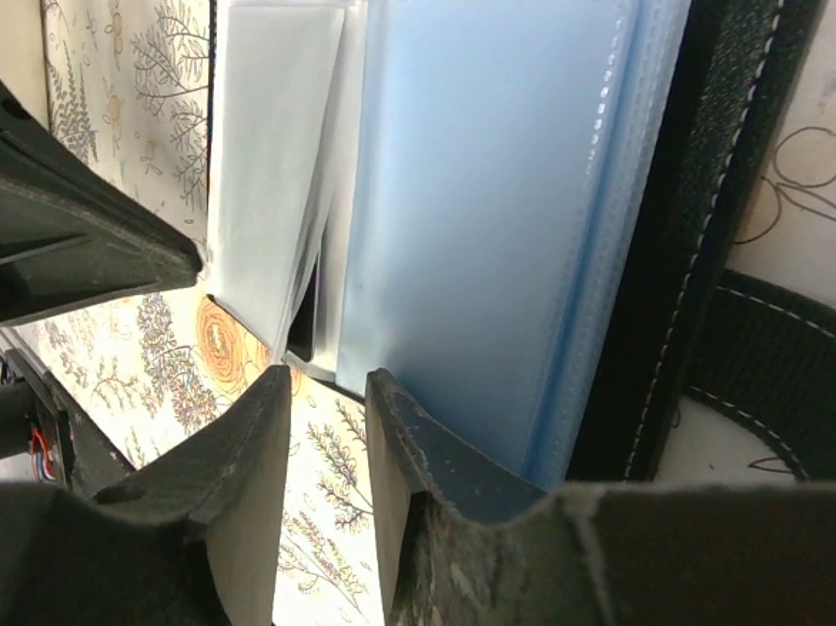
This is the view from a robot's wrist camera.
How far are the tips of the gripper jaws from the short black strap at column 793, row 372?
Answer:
92 millimeters.
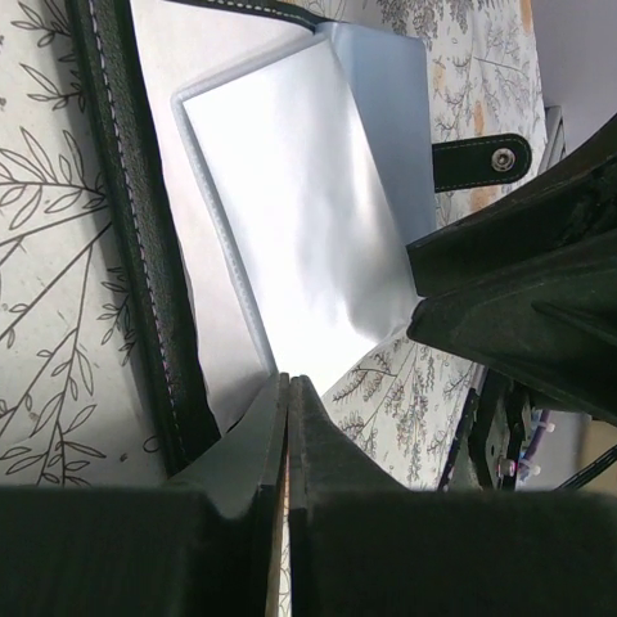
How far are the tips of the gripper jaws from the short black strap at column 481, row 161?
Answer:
140 millimeters.
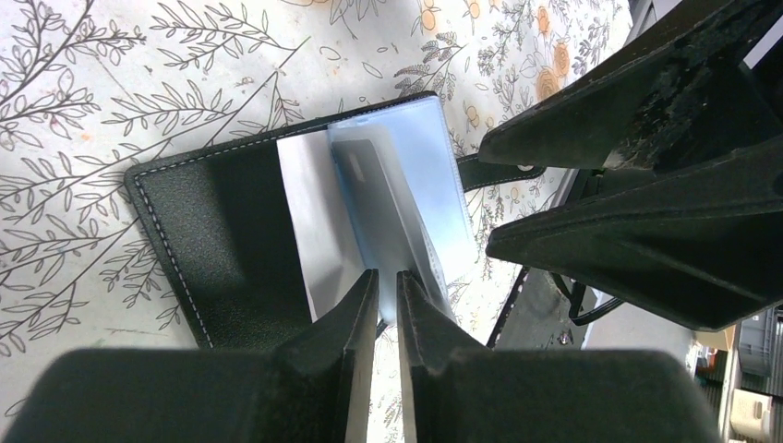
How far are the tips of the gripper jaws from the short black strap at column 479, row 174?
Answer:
120 millimeters.
